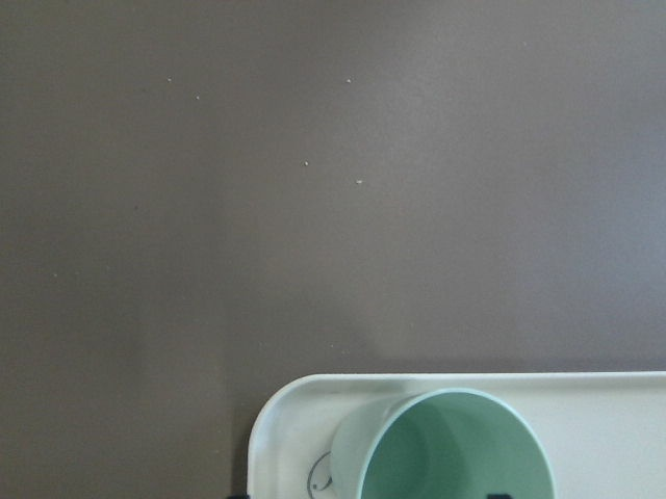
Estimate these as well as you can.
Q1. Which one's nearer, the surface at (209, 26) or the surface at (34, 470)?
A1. the surface at (34, 470)

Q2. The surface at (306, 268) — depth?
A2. 272 mm

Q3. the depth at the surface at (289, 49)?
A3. 295 mm

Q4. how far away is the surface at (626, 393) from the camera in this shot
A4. 301 mm

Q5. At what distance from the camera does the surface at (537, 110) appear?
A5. 334 mm

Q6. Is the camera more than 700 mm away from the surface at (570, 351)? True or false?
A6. false

